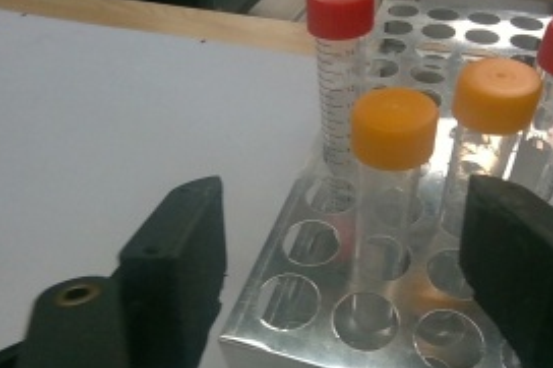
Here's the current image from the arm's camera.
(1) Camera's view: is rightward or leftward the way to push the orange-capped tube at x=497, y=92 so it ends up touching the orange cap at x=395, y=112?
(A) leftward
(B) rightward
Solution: A
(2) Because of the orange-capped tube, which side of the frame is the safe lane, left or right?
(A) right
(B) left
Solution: B
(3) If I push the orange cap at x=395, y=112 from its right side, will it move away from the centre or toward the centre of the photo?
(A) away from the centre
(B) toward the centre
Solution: B
